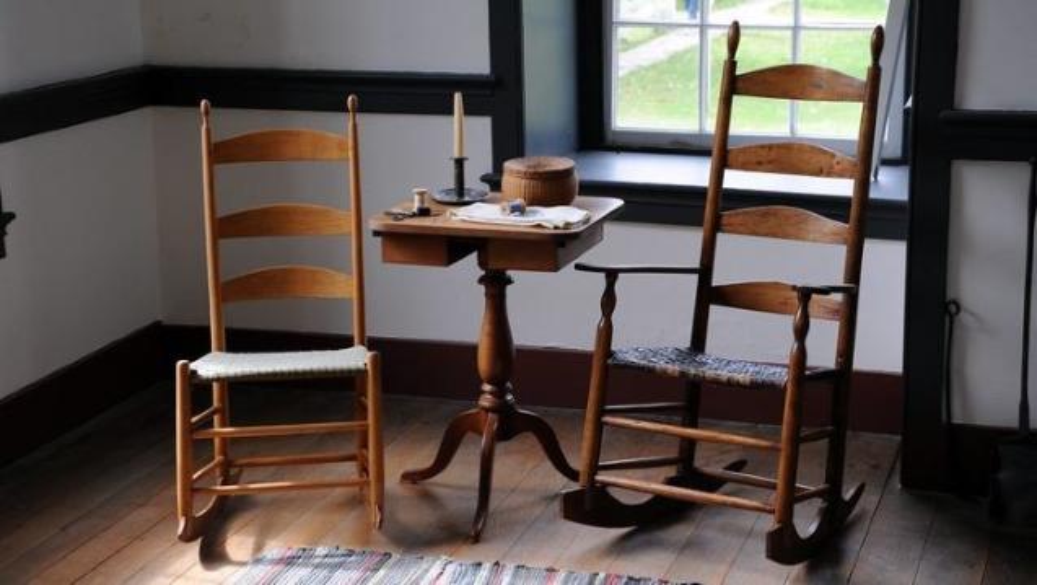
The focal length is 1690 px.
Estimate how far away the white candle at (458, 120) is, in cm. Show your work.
Edges: (458, 91), (459, 157)
Physical span: about 16.5 cm
Apparent span = sqrt((459 - 458)^2 + (157 - 91)^2) = 66 px
Distance = focal length * physical span / apparent span = 1690 * 16.5 / 66 = 422.5 cm
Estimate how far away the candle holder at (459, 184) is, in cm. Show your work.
Edges: (433, 193), (488, 193)
Physical span: about 14.1 cm
Apparent span = 488 - 433 = 55 px
Distance = focal length * physical span / apparent span = 1690 * 14.1 / 55 = 433.3 cm
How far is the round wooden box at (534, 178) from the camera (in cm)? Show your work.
Edges: (501, 181), (578, 181)
Physical span: about 19.3 cm
Apparent span = 578 - 501 = 77 px
Distance = focal length * physical span / apparent span = 1690 * 19.3 / 77 = 423.6 cm
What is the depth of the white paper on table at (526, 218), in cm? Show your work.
Edges: (452, 213), (590, 218)
Physical span: about 33.6 cm
Apparent span = sqrt((590 - 452)^2 + (218 - 213)^2) = 138 px
Distance = focal length * physical span / apparent span = 1690 * 33.6 / 138 = 411.5 cm
